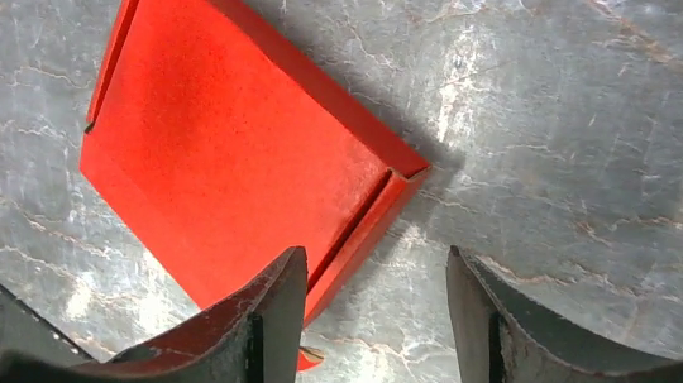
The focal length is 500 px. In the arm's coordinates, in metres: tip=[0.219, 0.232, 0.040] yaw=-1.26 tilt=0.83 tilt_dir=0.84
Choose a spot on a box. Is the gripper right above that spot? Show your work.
Box: pixel (230, 153)
Spot straight below the gripper: (416, 235)
Offset right in the picture ~ -0.058 m
Offset up in the picture ~ 0.029 m
Picture right, in the arm's axes = (cos(yaw), sin(yaw)) = (cos(-1.26), sin(-1.26)) = (0.306, -0.952)
Picture up, in the arm's axes = (-sin(yaw), cos(yaw)) = (0.952, 0.306)
Move = offset right * picture right + offset up * picture up = -0.058 * (0.306, -0.952) + 0.029 * (0.952, 0.306) = (0.010, 0.064) m
New position = tip + move = (0.219, 0.232) + (0.010, 0.064) = (0.229, 0.296) m
Distance to move = sqrt(0.010**2 + 0.064**2) = 0.065 m
Lined up (within 0.02 m)? 0.065 >= 0.02, so no
